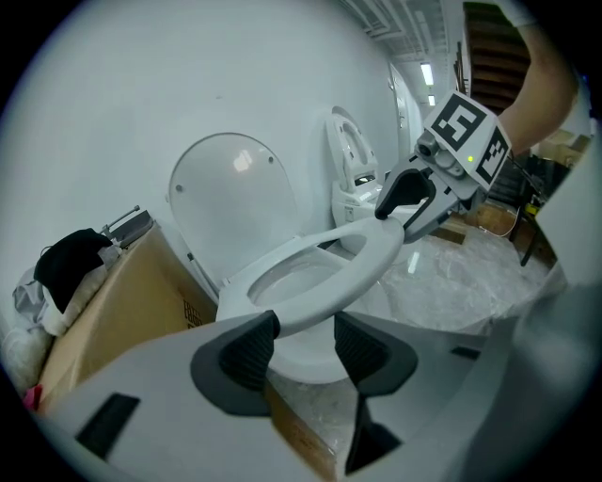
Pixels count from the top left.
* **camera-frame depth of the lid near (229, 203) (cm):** 36.5
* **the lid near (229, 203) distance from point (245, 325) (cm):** 37.4
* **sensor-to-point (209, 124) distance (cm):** 41.1
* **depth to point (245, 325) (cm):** 6.7
